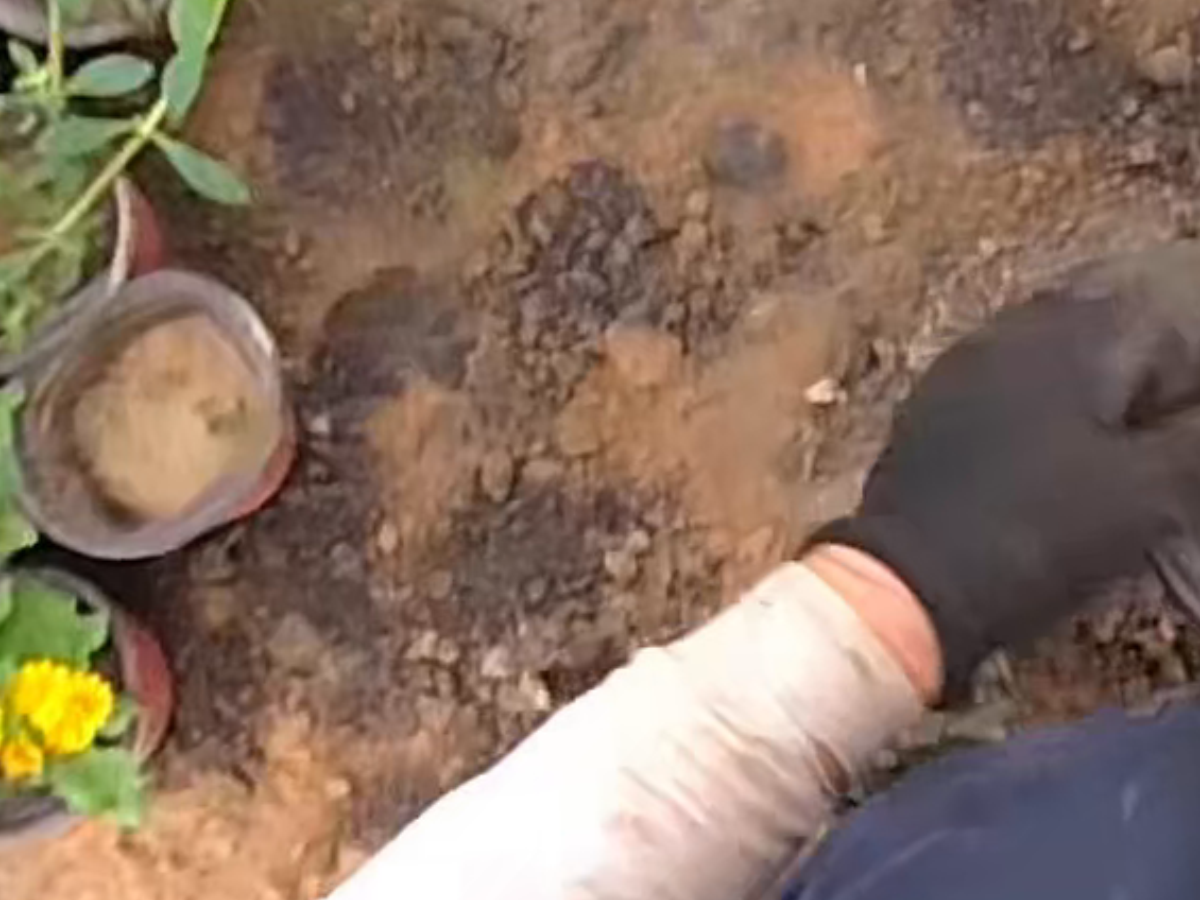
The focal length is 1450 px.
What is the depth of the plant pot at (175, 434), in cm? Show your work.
Opposite edges: (156, 270), (156, 559)
Physical size ≈ 11.1 cm
Apparent size = 559 - 270 = 289 px
Depth = focal length * physical size / apparent size = 1450 * 11.1 / 289 = 55.7 cm
